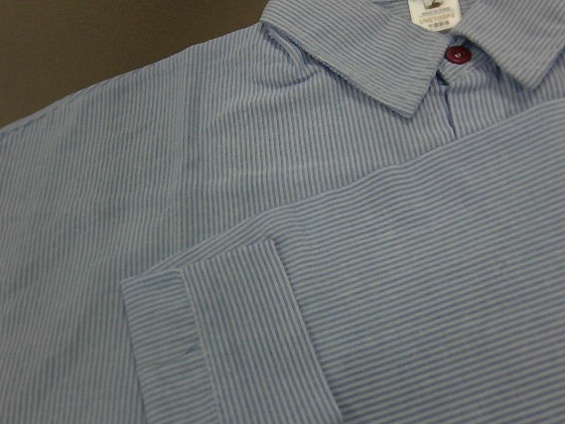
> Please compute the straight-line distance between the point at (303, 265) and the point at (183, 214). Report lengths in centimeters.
6.6 centimetres
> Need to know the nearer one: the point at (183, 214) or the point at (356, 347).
the point at (356, 347)
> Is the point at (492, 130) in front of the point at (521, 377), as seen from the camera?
nope
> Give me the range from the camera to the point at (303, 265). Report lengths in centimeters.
20.5 centimetres
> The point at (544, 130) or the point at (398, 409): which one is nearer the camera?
the point at (398, 409)
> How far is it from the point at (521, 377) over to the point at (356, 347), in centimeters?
6.2 centimetres
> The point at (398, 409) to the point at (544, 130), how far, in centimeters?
14.0 centimetres
